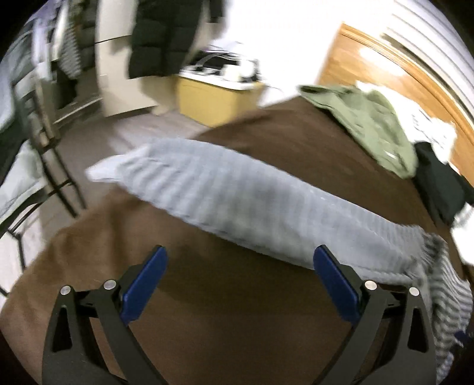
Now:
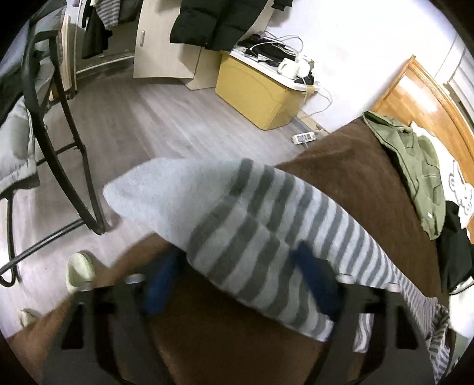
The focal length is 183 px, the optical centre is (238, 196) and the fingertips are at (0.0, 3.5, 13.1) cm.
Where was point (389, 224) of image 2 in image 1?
[315, 163]
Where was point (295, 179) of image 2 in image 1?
[191, 141]
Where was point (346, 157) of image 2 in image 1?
[257, 122]
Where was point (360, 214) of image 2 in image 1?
[267, 156]
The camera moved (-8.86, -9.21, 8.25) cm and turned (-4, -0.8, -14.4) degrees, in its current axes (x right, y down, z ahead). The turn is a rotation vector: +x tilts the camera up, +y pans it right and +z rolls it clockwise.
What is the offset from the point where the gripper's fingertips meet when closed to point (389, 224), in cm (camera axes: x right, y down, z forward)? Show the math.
In image 1: (315, 163)
Lens distortion: too large to triangulate
Depth ≈ 21.5 cm
Right of the camera ≈ 24.3 cm
Down from the camera ≈ 4.6 cm
Offset = (right, down, depth) − fingertips = (24.3, 4.6, 21.5) − (0.0, 3.5, 13.1) = (24.3, 1.1, 8.4) cm
Between the fingers? no
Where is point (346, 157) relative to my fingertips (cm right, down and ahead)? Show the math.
In image 1: (257, 122)
Lens distortion: too large to triangulate
Depth ≈ 24.5 cm
Right of the camera ≈ 17.0 cm
Down from the camera ≈ -6.1 cm
Offset = (right, down, depth) − fingertips = (17.0, -6.1, 24.5) − (0.0, 3.5, 13.1) = (17.0, -9.6, 11.4) cm
Between the fingers? no
